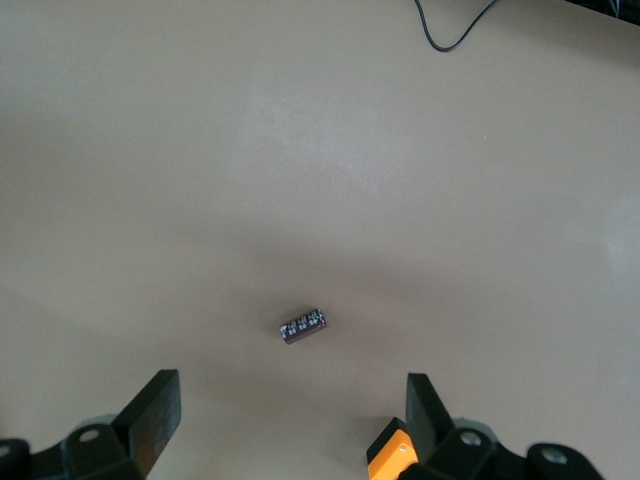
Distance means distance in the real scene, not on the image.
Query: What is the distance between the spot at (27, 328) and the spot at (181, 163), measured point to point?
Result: Roughly 35.1 centimeters
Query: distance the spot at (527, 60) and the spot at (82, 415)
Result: Roughly 83.6 centimeters
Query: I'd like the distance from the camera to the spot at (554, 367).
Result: Roughly 57.3 centimeters
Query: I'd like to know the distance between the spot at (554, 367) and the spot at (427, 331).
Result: Roughly 20.0 centimeters
